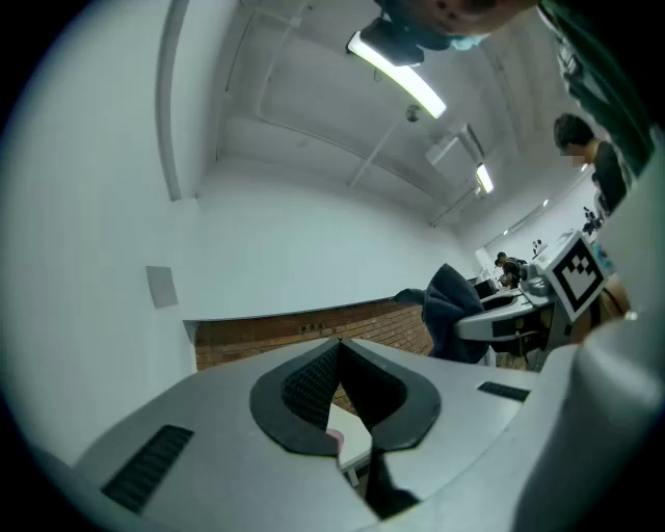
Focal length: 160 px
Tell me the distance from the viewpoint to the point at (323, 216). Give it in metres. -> 1.64 m
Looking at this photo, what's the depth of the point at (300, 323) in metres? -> 1.14 m
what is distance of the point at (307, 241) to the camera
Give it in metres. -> 1.36 m
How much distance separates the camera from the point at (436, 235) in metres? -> 3.16 m
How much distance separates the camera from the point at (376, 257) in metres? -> 1.71 m
